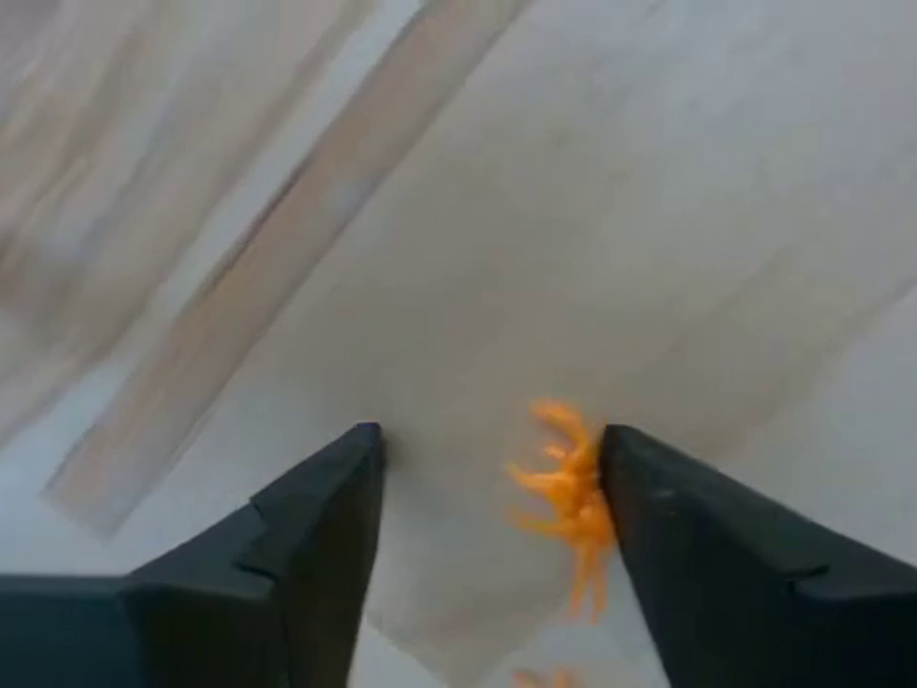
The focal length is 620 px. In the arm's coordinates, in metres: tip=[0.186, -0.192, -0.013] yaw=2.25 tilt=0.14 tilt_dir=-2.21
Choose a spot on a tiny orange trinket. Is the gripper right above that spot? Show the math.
Tiny orange trinket: pixel (568, 501)
Spot straight below the gripper: (504, 457)
Gap right in the picture ≈ 0.012 m
Gap up in the picture ≈ -0.008 m
Picture right, in the arm's axes = (cos(yaw), sin(yaw)) = (cos(2.25), sin(2.25)) = (-0.628, 0.778)
Picture up, in the arm's axes = (-sin(yaw), cos(yaw)) = (-0.778, -0.628)
Move = gap right * picture right + gap up * picture up = 0.012 * (-0.628, 0.778) + (-0.008) * (-0.778, -0.628) = (-0.001, 0.014) m
Goal = tip + move = (0.186, -0.192) + (-0.001, 0.014) = (0.185, -0.178) m
Distance to move = sqrt((-0.001)^2 + 0.014^2) = 0.014 m
Lined up (within 0.02 m)? 0.014 < 0.02, so yes
